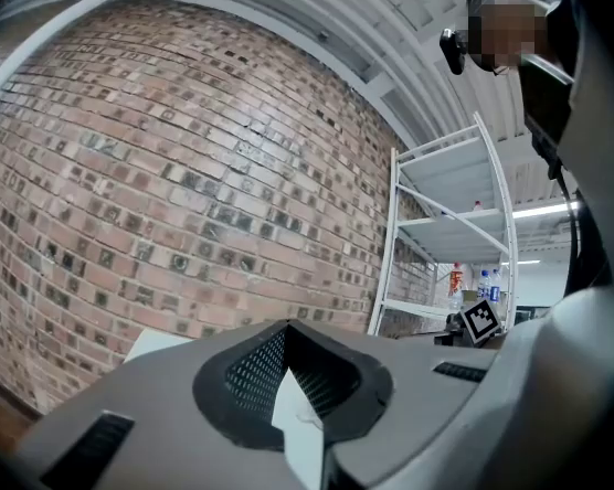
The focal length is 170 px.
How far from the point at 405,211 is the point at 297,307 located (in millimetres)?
1052

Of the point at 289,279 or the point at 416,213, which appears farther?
the point at 416,213

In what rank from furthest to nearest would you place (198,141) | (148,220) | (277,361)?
(198,141), (148,220), (277,361)

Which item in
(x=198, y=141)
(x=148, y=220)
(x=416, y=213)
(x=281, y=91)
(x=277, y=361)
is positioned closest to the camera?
(x=277, y=361)

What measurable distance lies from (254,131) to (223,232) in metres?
0.404

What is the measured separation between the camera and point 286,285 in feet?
1.946

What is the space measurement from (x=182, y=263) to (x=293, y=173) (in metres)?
0.505

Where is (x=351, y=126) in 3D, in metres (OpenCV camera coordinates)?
(0.285, -0.707, 0.856)

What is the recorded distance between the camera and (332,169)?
0.744 meters

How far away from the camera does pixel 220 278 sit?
46.6 cm

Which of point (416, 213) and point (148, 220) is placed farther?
point (416, 213)

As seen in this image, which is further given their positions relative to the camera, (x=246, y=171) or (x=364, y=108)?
(x=364, y=108)

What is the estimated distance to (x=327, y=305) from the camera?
2.292 feet

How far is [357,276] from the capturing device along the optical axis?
809 mm

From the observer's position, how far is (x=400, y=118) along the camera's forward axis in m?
1.256

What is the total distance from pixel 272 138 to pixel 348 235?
54.1cm

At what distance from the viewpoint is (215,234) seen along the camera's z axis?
0.461 meters

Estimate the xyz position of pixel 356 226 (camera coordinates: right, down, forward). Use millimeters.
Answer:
(244, -88, 812)

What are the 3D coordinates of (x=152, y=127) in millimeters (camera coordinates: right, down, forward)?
(-494, -379, 330)

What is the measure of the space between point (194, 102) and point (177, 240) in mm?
511

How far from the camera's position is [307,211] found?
65.3cm

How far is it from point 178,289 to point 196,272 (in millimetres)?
75

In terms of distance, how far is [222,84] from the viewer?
448 mm
